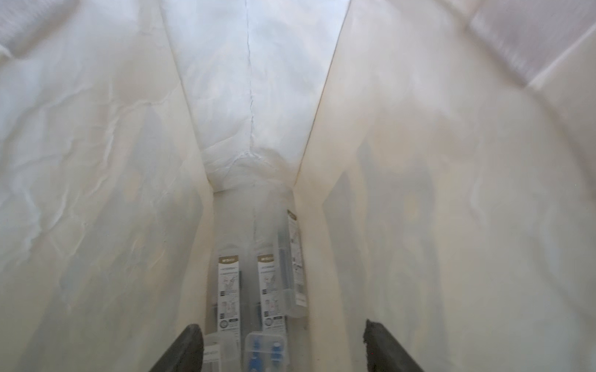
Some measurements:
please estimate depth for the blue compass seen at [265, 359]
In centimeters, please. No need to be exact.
24cm
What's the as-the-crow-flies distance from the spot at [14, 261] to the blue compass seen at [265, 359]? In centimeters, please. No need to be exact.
22cm
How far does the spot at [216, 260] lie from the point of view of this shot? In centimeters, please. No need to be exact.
29cm
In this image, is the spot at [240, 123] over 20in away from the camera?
No
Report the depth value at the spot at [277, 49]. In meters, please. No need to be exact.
0.20m
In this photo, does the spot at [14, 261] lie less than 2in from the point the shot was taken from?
No
